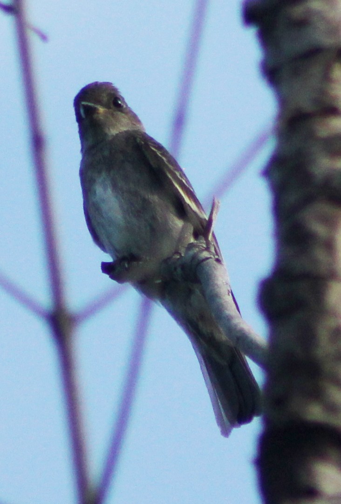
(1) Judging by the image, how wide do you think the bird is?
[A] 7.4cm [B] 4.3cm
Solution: B
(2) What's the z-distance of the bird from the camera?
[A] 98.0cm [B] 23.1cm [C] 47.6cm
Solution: C
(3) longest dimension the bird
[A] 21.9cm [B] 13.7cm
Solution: B
